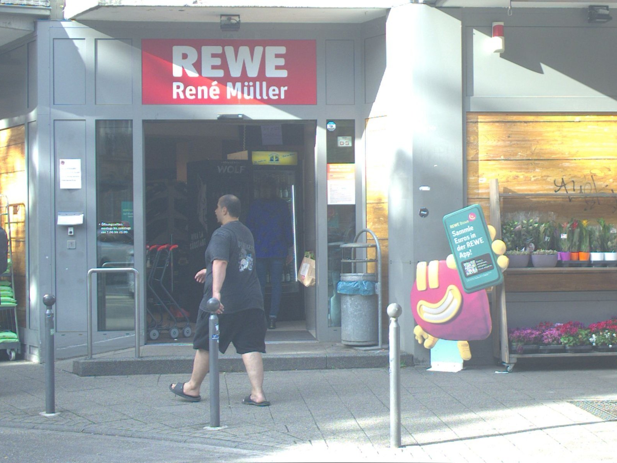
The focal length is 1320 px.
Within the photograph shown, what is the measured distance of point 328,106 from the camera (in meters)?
13.7

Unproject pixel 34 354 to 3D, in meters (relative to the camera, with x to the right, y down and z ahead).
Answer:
(-2.88, 1.28, 13.95)

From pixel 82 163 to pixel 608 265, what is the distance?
5.33 m

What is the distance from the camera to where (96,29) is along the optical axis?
13.5 metres

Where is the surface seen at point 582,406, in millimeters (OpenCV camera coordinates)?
(2153, 1364, 10364)

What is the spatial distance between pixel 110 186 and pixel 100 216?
0.35 meters

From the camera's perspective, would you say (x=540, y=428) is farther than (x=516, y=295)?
No

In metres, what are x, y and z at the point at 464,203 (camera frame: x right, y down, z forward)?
(1.50, -0.27, 12.65)

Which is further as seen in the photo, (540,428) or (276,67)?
(276,67)

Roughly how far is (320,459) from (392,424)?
1.26m

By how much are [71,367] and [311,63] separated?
393 centimetres

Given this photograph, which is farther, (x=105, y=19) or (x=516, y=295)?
(x=105, y=19)

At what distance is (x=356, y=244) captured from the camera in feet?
45.4

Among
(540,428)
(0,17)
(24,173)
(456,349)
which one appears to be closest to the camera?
(540,428)

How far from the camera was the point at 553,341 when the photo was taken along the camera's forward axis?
12.3m

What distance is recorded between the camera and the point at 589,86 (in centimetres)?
1280

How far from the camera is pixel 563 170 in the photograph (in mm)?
12796

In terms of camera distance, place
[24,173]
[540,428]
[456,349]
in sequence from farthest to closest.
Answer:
[24,173], [456,349], [540,428]

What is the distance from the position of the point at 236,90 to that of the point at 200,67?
0.44 metres

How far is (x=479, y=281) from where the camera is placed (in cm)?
1229

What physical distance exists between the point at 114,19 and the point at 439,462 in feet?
22.5

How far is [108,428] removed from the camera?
32.7 feet

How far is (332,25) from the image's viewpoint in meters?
13.7
